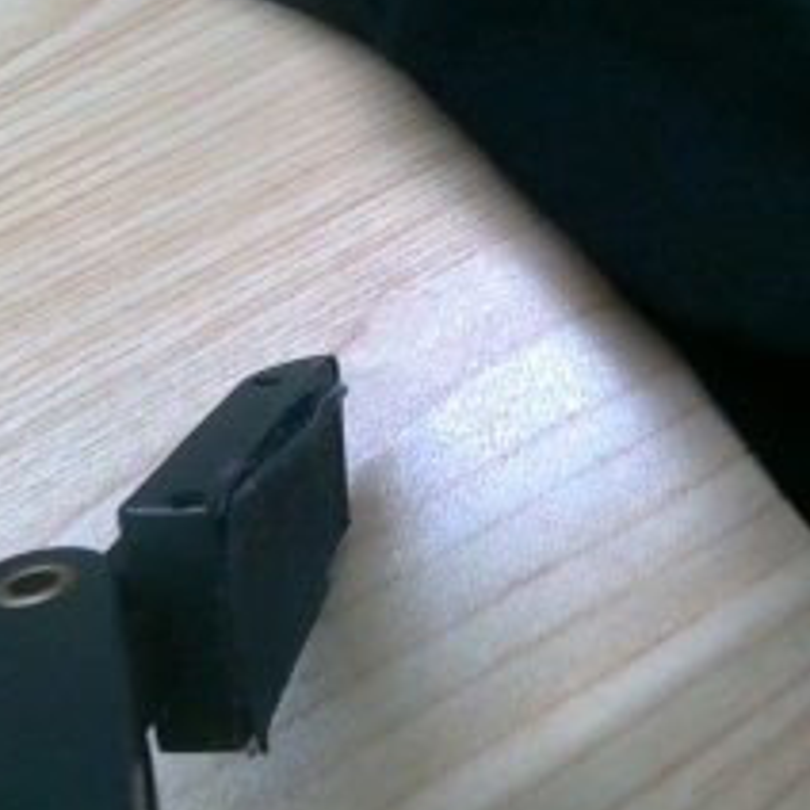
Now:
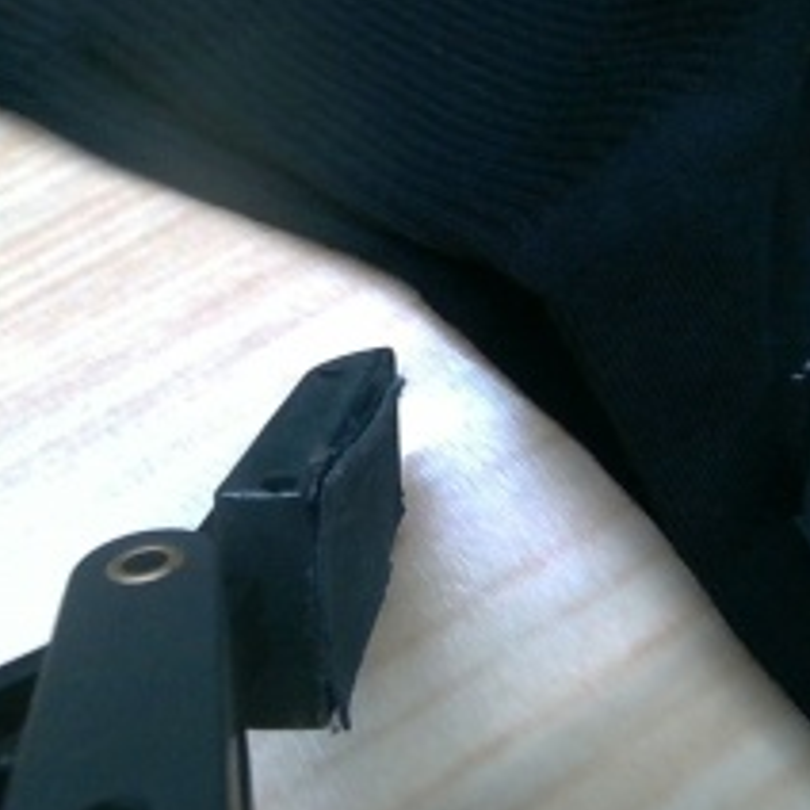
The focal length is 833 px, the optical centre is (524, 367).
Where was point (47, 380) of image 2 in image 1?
[125, 251]
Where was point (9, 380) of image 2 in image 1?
[90, 251]
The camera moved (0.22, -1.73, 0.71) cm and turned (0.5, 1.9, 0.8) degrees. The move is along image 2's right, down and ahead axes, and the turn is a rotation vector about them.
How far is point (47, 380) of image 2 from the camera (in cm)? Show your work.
Same point in image 1: (125, 251)
Lens distortion: small
Without the rotation = (125, 251) rotated by (-0.5, -1.9, -0.8) degrees = (89, 262)
Disparity in y = 262 - 380 = -118 px
Pixels from centre = 262 - 367 = -105 px
Depth = (focal length * move down - pixels from centre * move ahead) / disparity = (833 * (-1.73) - (-105) * 0.71) / (-118) = (-1441.09 - (-74.55)) / (-118) = -1366.54 / (-118) = 11.6 cm
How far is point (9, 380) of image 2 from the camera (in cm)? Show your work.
Same point in image 1: (90, 251)
Lens distortion: small
Without the rotation = (90, 251) rotated by (-0.5, -1.9, -0.8) degrees = (53, 263)
Disparity in y = 263 - 380 = -117 px
Pixels from centre = 263 - 367 = -104 px
Depth = (focal length * move down - pixels from centre * move ahead) / disparity = (833 * (-1.73) - (-104) * 0.71) / (-117) = (-1441.09 - (-73.84)) / (-117) = -1367.25 / (-117) = 11.7 cm
